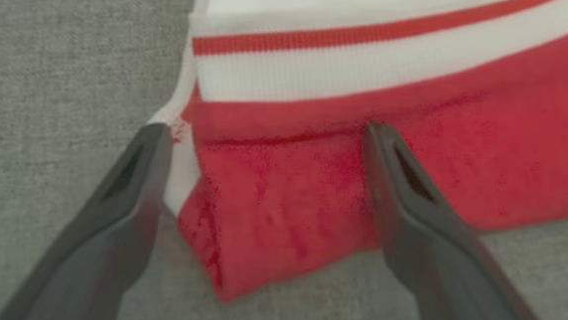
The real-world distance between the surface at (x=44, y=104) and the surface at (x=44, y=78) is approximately 0.008 m.
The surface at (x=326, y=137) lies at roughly 0.115 m from the camera.
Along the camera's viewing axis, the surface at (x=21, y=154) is 0.112 m out.
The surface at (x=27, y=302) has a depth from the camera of 0.065 m.
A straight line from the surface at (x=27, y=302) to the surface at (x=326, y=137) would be 0.071 m long.
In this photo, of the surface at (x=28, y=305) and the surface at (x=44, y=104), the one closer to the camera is the surface at (x=28, y=305).
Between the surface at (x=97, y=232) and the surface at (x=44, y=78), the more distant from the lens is the surface at (x=44, y=78).
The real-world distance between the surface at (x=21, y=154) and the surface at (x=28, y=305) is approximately 0.059 m.
